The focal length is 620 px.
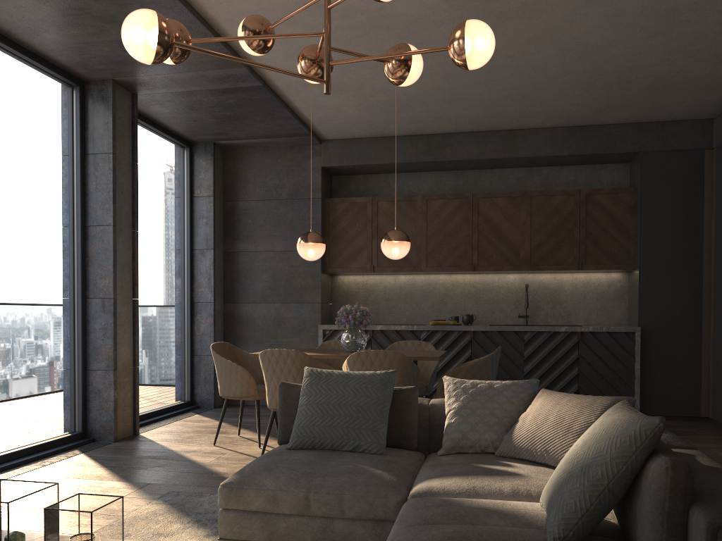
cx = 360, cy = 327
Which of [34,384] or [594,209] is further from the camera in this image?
[594,209]

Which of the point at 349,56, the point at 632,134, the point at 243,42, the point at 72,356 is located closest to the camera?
the point at 243,42

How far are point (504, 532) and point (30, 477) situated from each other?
3.37 m

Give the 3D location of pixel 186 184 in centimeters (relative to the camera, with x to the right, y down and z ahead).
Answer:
(-196, -160, 700)

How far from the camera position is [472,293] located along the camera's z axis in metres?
7.25

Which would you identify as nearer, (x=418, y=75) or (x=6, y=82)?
(x=418, y=75)

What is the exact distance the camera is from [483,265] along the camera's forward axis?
22.6ft

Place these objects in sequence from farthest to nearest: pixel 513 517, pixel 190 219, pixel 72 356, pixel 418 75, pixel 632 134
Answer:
1. pixel 190 219
2. pixel 632 134
3. pixel 72 356
4. pixel 418 75
5. pixel 513 517

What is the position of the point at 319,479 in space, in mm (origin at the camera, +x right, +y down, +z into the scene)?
(-180, 664, 2719)

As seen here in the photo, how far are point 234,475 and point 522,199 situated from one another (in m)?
5.03

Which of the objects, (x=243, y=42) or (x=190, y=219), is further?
(x=190, y=219)

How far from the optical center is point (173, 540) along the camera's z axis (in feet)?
9.52

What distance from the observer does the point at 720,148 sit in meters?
6.03

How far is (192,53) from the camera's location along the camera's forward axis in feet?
15.2

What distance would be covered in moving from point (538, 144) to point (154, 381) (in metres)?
4.71

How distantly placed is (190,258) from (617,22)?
4790mm

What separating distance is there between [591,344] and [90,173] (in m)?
5.04

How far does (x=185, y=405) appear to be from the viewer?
6.94 metres

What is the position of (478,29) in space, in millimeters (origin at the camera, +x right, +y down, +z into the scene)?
(465, -1184, 2469)

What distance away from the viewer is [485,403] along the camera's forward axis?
3.19 metres

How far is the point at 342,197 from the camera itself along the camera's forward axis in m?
7.54

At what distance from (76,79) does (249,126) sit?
5.84 feet

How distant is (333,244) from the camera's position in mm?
7221
